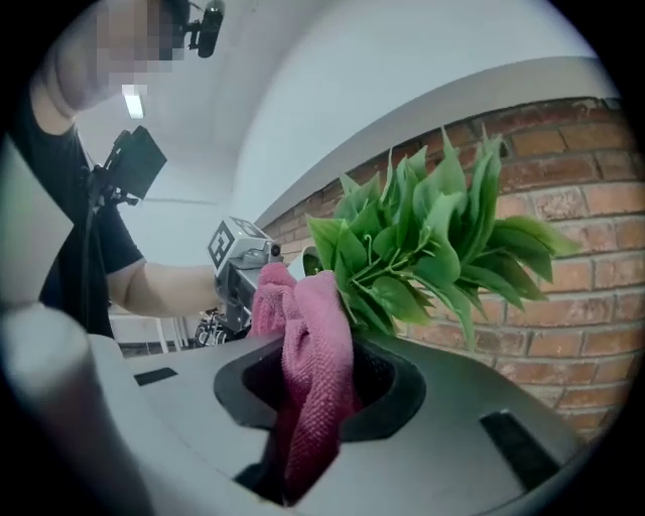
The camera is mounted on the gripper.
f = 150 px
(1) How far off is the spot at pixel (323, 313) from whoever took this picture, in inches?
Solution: 3.3 inches
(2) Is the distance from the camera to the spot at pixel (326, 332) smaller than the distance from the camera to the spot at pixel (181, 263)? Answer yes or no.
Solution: Yes
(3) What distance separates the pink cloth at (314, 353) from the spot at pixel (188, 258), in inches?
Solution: 105.8 inches
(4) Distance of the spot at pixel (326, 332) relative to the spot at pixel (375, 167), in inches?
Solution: 17.1 inches
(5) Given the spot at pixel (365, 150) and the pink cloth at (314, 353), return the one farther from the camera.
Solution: The spot at pixel (365, 150)
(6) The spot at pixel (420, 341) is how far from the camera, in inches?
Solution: 11.1 inches
